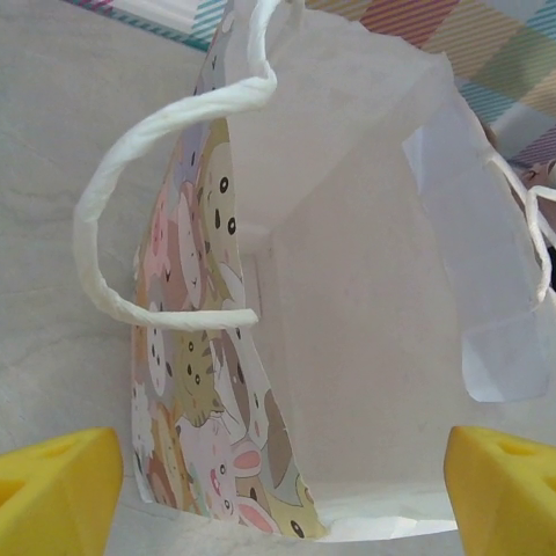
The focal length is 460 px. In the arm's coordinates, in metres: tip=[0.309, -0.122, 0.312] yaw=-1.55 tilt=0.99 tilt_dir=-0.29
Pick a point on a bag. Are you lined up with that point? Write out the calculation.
Bag: at (400, 295)
Going straight down, the gripper lands at: (112, 489)
Gap right in the image ≈ 0.130 m
Gap up in the image ≈ 0.103 m
Image right, in the arm's axes = (cos(yaw), sin(yaw)) = (cos(-1.55), sin(-1.55)) = (0.021, -1.000)
Image up, in the arm's axes = (-sin(yaw), cos(yaw)) = (1.000, 0.021)
Move = gap right × image right + gap up × image up = 0.130 × (0.021, -1.000) + 0.103 × (1.000, 0.021) = (0.106, -0.128) m
New position = tip + move = (0.309, -0.122) + (0.106, -0.128) = (0.415, -0.250) m
Distance to move = √(0.106² + (-0.128)²) = 0.166 m
Lined up (within 0.02 m)? 0.166 ≥ 0.02, so no
